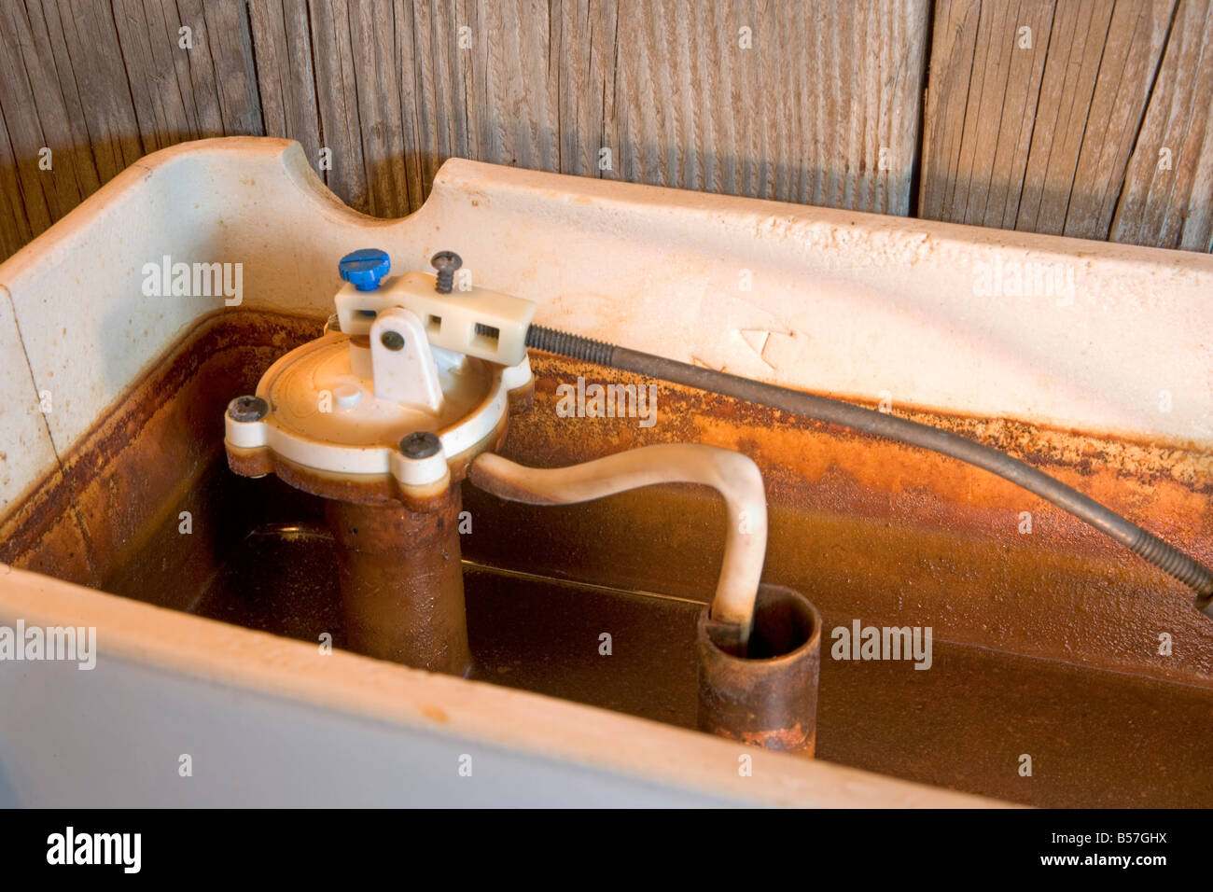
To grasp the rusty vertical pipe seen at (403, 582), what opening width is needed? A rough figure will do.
3 centimetres

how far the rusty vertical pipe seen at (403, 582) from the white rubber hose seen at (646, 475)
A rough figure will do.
8 centimetres

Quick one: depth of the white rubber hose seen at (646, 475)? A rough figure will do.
45 centimetres

